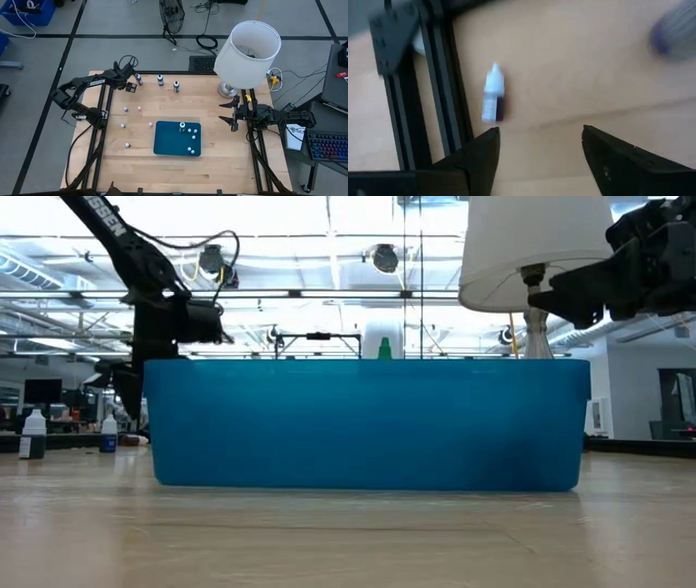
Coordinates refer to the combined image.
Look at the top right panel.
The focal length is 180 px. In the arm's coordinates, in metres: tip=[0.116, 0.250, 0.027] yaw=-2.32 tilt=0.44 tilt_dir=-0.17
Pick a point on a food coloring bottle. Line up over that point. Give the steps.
Food coloring bottle: pixel (493, 98)
Spot straight below the gripper: (547, 123)
Gap right in the image ~ -0.043 m
Gap up in the image ~ 0.021 m
Image right, in the arm's axes = (cos(yaw), sin(yaw)) = (cos(-2.32), sin(-2.32)) = (-0.681, -0.732)
Image up, in the arm's axes = (-sin(yaw), cos(yaw)) = (0.732, -0.681)
Move = gap right * image right + gap up * image up = -0.043 * (-0.681, -0.732) + 0.021 * (0.732, -0.681) = (0.045, 0.017) m
Target = tip + move = (0.116, 0.250) + (0.045, 0.017) = (0.161, 0.267) m
Length of the move = sqrt(0.045**2 + 0.017**2) = 0.048 m
Lined up to begin with (within 0.02 m)? 0.048 >= 0.02, so no
